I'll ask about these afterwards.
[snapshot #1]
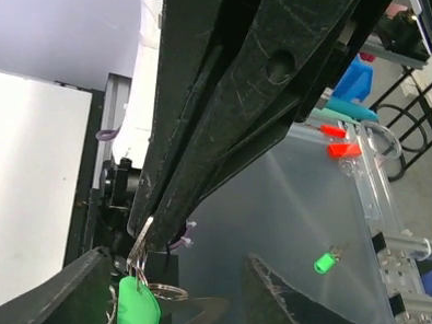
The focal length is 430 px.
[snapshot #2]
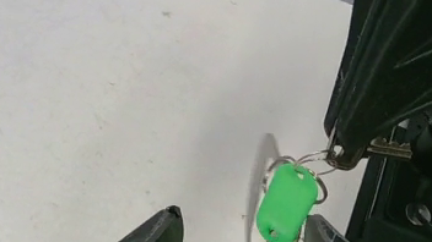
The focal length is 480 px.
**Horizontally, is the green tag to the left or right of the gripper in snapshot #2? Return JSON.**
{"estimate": "right"}

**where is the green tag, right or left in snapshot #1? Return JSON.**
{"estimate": "left"}

